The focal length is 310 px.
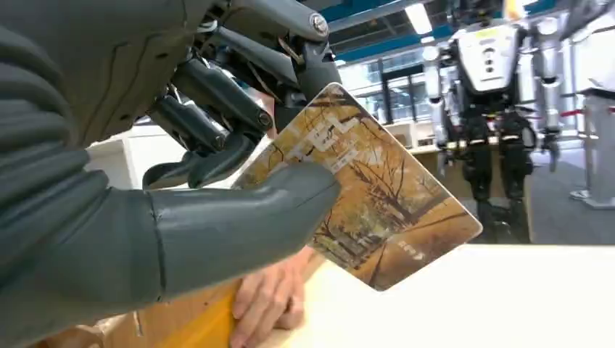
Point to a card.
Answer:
[384,210]

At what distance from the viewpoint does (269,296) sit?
11.41 inches

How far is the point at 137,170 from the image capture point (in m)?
0.47

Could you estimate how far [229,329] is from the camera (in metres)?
0.29
